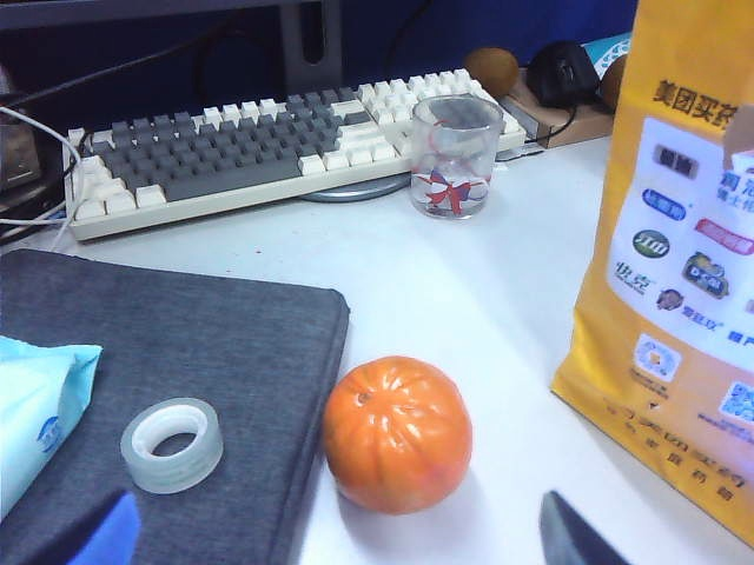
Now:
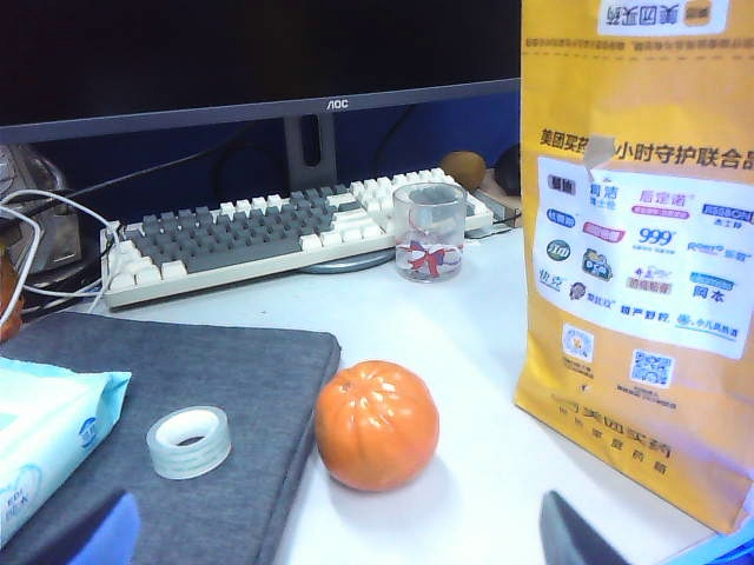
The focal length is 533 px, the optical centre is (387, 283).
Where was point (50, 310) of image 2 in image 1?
[6, 240]
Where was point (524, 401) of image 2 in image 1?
[563, 390]
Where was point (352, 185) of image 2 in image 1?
[361, 88]
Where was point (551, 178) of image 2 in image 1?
[661, 149]
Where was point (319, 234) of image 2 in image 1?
[322, 155]
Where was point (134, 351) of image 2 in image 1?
[106, 307]
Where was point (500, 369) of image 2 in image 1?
[532, 340]
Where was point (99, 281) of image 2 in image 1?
[64, 205]
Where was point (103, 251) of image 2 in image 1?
[66, 169]
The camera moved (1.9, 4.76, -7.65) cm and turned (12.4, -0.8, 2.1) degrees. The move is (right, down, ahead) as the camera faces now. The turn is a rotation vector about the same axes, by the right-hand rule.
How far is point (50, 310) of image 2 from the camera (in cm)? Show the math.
In image 1: (6, 240)
Lens distortion: small
Without the rotation = (6, 240) rotated by (-12.4, 0.8, -2.1) degrees = (15, 370)
Shift in y = 370 - 310 = 60 px
Pixels from centre = 370 - 283 = 87 px
Depth = (focal length * move down - pixels from centre * move ahead) / shift = (533 * 4.76 - 87 * (-7.65)) / 60 = (2537.08 - (-665.55)) / 60 = 3202.63 / 60 = 53.4 cm
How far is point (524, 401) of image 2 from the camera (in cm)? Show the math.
In image 1: (563, 390)
Lens distortion: small
Without the rotation = (563, 390) rotated by (-12.4, 0.8, -2.1) degrees = (590, 511)
Shift in y = 511 - 401 = 110 px
Pixels from centre = 511 - 283 = 228 px
Depth = (focal length * move down - pixels from centre * move ahead) / shift = (533 * 4.76 - 228 * (-7.65)) / 110 = (2537.08 - (-1744.2)) / 110 = 4281.28 / 110 = 38.9 cm
